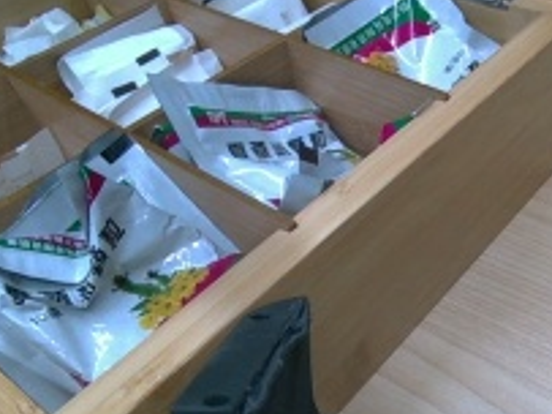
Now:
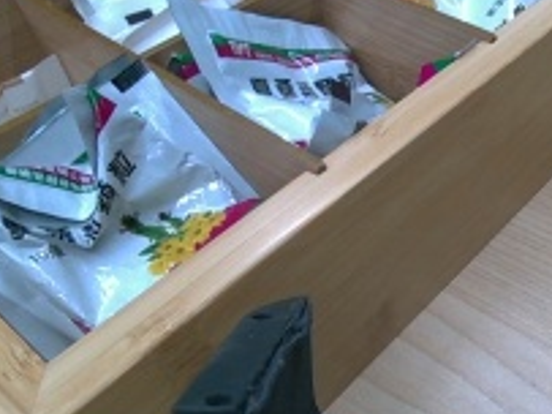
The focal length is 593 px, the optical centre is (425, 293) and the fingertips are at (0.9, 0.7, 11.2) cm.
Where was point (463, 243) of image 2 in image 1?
[433, 282]
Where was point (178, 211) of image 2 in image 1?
[165, 268]
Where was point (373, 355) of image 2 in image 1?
[352, 392]
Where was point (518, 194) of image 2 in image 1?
[483, 233]
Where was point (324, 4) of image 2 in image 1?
[295, 69]
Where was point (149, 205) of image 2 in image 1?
[138, 265]
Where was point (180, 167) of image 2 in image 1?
[166, 229]
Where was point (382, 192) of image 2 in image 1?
[350, 242]
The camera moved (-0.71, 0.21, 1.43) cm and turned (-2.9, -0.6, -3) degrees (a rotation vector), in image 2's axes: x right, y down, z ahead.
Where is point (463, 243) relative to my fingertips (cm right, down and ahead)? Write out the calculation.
Same point in image 1: (433, 282)
Lens distortion: small
With the camera's turn undone = (433, 282) rotated by (2.9, 0.6, 3) degrees = (441, 253)
Shift in x = 441 - 463 = -22 px
Pixels from centre = 441 - 425 = 16 px
Depth = (focal length * move right - pixels from centre * move ahead) / shift = (593 * (-0.71) - 16 * 1.43) / (-22) = (-421.03 - 22.88) / (-22) = -443.91 / (-22) = 20.2 cm
Right of the camera = (x - centre x) * depth / focal length = (463 - 425) * 20.2 / 593 = 1.3 cm
Down from the camera = (y - centre y) * depth / focal length = (243 - 293) * 20.2 / 593 = -1.7 cm
From the fingertips = (right, down, depth) - fingertips = (1.3, -1.7, 20.2) - (0.9, 0.7, 11.2) = (0.4, -2.4, 9.0) cm
Between the fingers? no
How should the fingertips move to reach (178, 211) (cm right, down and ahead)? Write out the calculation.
Same point in image 1: (165, 268)
Lens distortion: small
With the camera's turn undone = (165, 268) rotated by (2.9, 0.6, 3) degrees = (174, 225)
Shift in y = 225 - 211 = 14 px
Pixels from centre = 225 - 293 = -68 px
Depth = (focal length * move down - pixels from centre * move ahead) / shift = (593 * 0.21 - (-68) * 1.43) / 14 = (124.53 - (-97.24)) / 14 = 221.77 / 14 = 15.8 cm
Right of the camera = (x - centre x) * depth / focal length = (178 - 425) * 15.8 / 593 = -6.6 cm
Down from the camera = (y - centre y) * depth / focal length = (211 - 293) * 15.8 / 593 = -2.2 cm
From the fingertips = (right, down, depth) - fingertips = (-6.6, -2.2, 15.8) - (0.9, 0.7, 11.2) = (-7.5, -2.9, 4.6) cm
Between the fingers? no
